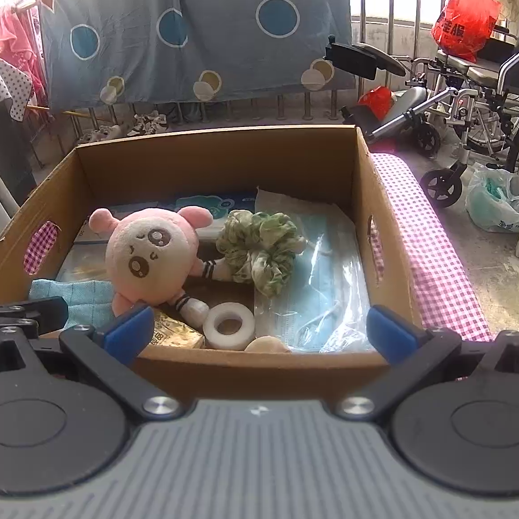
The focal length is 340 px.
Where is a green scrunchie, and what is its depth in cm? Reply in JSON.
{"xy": [260, 245], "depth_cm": 33.4}
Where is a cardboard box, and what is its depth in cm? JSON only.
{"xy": [310, 162], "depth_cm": 40.5}
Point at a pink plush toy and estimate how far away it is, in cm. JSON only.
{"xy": [151, 253], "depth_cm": 29.8}
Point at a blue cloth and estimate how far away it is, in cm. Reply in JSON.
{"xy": [183, 27], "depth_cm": 148.9}
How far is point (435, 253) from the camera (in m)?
0.373
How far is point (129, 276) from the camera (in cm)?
29.6
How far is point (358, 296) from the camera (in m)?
0.314
